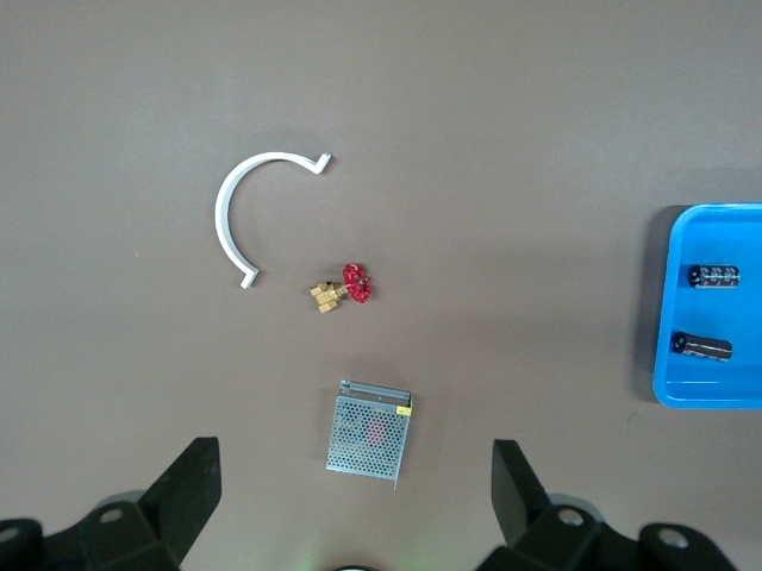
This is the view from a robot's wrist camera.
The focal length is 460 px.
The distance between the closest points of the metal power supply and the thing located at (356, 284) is 0.103 m.
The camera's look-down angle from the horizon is 79 degrees.
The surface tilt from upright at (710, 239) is 89 degrees.
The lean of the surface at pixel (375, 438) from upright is 88 degrees.
